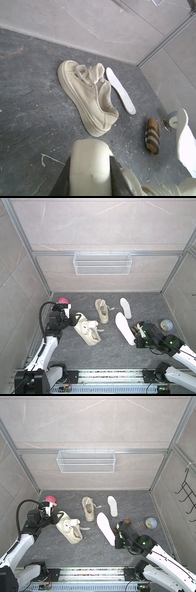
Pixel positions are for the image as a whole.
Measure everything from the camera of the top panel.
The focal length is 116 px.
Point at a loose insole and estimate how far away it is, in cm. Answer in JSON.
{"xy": [121, 90], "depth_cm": 54.2}
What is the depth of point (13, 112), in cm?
25.8
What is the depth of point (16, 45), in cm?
35.4
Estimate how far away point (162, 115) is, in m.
0.668
